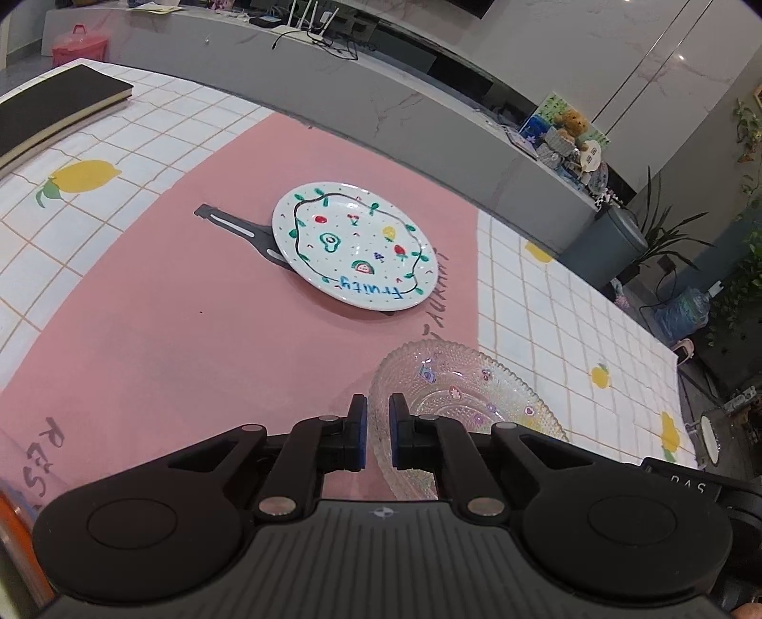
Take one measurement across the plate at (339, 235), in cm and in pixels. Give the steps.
Physical size ≈ 14.4 cm
Edges: (277, 204), (433, 288)
Size in pixels = √((433 - 277)² + (288 - 204)²) = 177 px
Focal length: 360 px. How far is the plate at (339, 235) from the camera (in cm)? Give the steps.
Depth = focal length × physical size / size in pixels = 360 × 14.4 / 177 = 29.3 cm
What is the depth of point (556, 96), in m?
1.175
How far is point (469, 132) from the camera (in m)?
1.191
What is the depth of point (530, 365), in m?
0.313
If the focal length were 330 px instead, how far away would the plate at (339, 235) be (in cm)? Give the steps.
Depth = focal length × physical size / size in pixels = 330 × 14.4 / 177 = 26.8 cm
